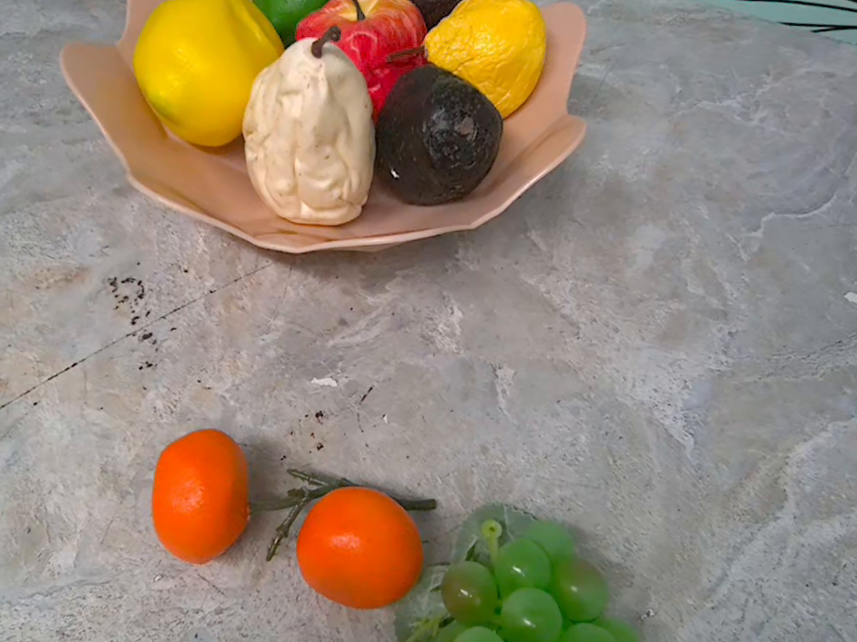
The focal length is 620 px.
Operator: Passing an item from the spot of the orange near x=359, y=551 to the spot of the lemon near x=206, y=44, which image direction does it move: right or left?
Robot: Left.
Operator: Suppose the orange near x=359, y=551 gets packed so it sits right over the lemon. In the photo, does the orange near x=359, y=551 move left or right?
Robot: Left.
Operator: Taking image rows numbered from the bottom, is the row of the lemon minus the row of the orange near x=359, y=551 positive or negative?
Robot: Positive.
